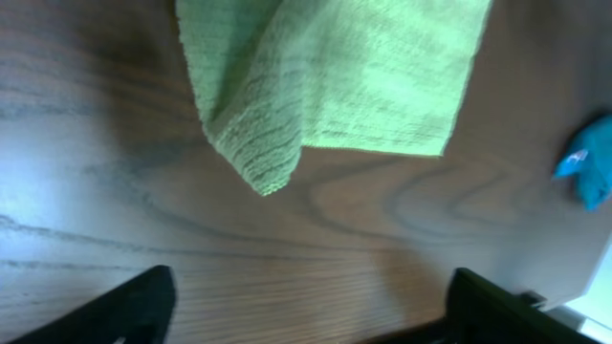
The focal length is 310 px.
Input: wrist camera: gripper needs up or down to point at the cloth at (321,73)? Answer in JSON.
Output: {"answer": "up"}
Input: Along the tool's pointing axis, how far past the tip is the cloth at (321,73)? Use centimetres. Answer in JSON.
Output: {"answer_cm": 13.9}
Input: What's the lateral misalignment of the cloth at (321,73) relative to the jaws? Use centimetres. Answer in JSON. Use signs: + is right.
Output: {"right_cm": 0.9}
